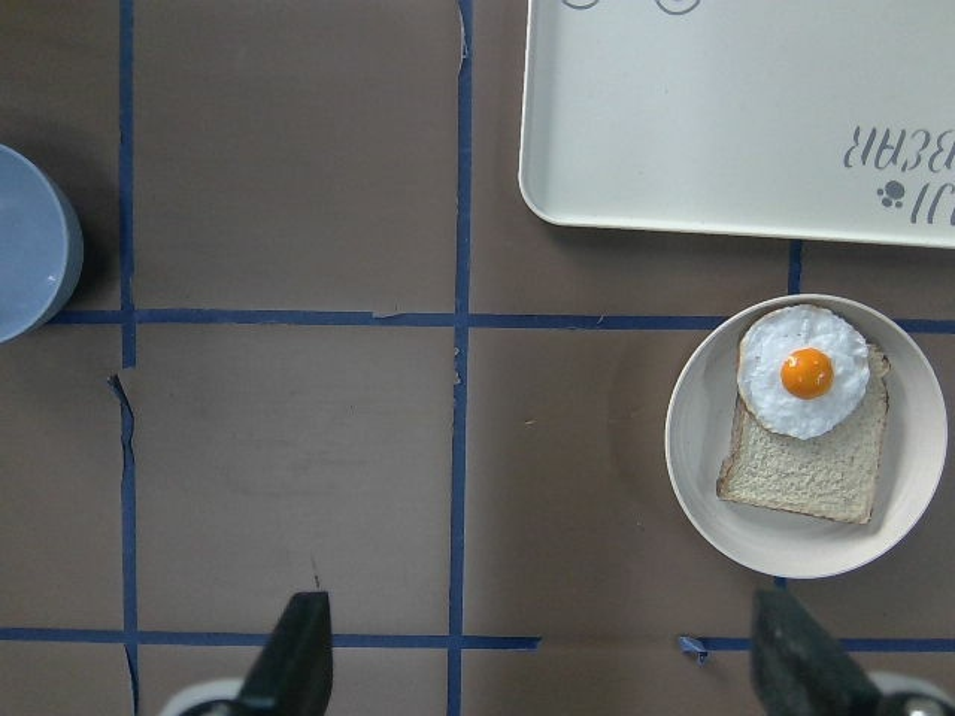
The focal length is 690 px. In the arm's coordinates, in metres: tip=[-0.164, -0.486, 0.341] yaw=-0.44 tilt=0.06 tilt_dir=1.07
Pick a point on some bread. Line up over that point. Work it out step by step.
Bread: at (821, 476)
Spot straight below the gripper: (497, 416)
Gap right in the image ≈ 0.230 m
Gap up in the image ≈ -0.043 m
Image right, in the arm's axes = (cos(yaw), sin(yaw)) = (cos(-0.44), sin(-0.44)) = (0.905, -0.426)
Image up, in the arm's axes = (-sin(yaw), cos(yaw)) = (0.426, 0.905)
Move = gap right · image right + gap up · image up = 0.230 · (0.905, -0.426) + (-0.043) · (0.426, 0.905) = (0.190, -0.137) m
Goal = tip + move = (-0.164, -0.486) + (0.190, -0.137) = (0.026, -0.623) m
Distance to move = √(0.190² + (-0.137)²) = 0.234 m
Lined up already (within 0.02 m)? 0.234 ≥ 0.02, so no
